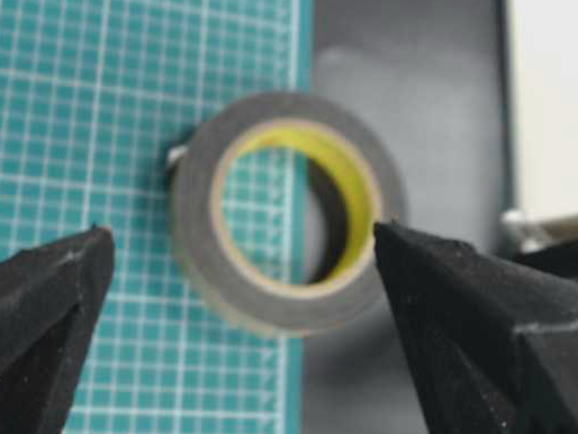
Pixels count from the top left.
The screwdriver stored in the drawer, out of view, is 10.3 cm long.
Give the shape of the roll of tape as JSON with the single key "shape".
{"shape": "ring"}

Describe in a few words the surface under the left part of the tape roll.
Teal mat with white grid lines

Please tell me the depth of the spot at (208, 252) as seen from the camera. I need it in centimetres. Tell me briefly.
The spot at (208, 252) sits about 31.5 cm away.

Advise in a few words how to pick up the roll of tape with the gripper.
Grip opposite outer sides gently

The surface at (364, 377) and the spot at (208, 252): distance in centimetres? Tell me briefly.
10.7 cm

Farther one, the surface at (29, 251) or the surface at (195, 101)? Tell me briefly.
I'd go with the surface at (195, 101).

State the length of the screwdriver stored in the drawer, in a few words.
10.3 cm

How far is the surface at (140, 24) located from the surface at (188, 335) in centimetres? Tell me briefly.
Roughly 15.8 cm in a straight line.

